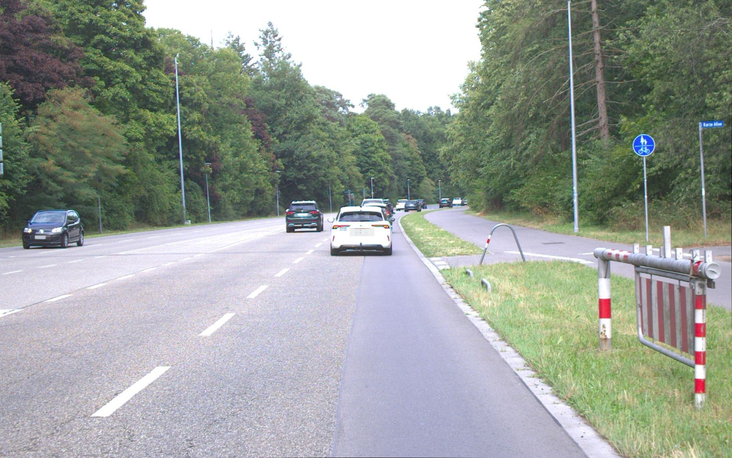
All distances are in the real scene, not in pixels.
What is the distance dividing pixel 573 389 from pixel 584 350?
3188mm

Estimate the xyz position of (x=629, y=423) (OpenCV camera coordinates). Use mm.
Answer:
(1784, 1321, 8761)

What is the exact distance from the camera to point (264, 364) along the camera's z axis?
1280 centimetres

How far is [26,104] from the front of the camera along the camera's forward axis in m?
66.5

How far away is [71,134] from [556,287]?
172 feet

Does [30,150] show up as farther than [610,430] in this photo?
Yes

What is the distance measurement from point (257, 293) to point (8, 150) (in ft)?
114

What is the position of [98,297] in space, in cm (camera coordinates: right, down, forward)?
(-448, 122, 2203)

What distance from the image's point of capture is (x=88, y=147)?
238 ft

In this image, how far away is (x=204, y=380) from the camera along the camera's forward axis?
1168 centimetres

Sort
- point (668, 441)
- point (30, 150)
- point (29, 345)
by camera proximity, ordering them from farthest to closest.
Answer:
point (30, 150)
point (29, 345)
point (668, 441)

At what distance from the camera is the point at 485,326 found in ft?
54.2

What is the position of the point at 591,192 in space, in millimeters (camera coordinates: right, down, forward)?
(9590, -1342, 55066)

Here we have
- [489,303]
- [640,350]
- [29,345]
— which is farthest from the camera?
[489,303]

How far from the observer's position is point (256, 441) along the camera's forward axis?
864 centimetres

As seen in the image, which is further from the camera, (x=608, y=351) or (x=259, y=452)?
(x=608, y=351)

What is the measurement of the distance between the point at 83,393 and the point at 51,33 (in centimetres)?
6896

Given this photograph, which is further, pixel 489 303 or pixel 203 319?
pixel 489 303

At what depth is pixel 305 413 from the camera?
31.9ft

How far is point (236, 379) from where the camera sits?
38.5 ft

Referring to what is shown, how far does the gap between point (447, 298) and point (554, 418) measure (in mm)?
11687

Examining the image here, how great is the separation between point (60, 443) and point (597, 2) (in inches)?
2046

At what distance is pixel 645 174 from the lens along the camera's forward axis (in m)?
45.1
